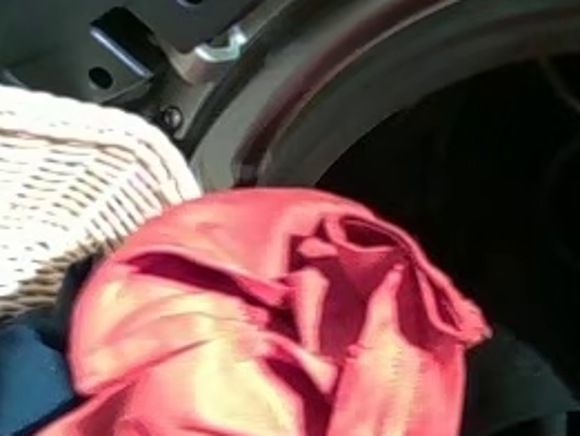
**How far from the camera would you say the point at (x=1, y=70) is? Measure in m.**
0.318 meters.

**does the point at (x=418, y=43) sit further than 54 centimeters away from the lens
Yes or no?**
No.

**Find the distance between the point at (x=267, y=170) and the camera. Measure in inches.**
13.9 inches.

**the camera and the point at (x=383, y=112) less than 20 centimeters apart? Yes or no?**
No.

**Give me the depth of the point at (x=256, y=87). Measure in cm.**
33.6 centimeters.

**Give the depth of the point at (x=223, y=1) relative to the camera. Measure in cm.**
28.9 centimeters.

